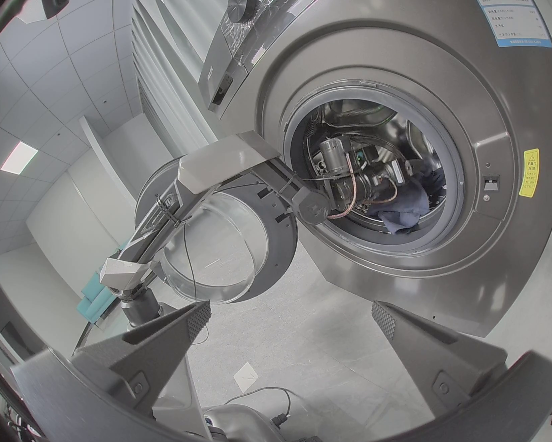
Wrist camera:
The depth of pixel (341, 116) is 48.0 centimeters.
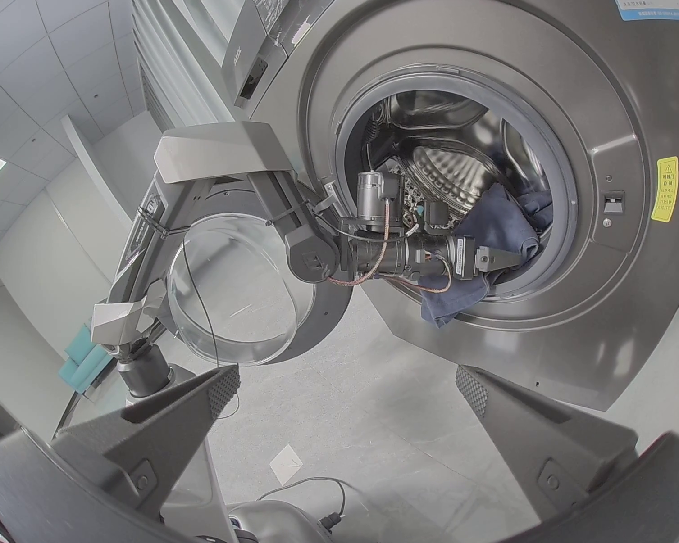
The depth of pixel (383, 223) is 25.2 centimeters.
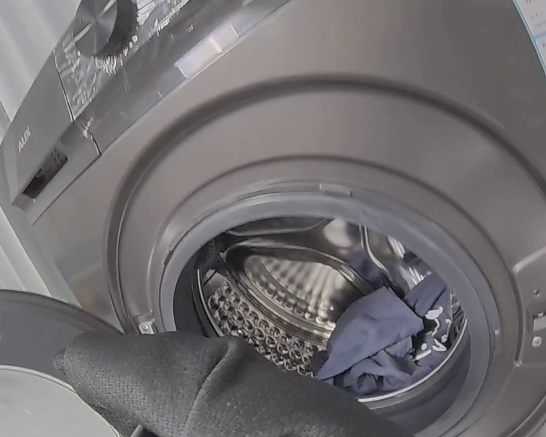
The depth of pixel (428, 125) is 17.6 centimeters.
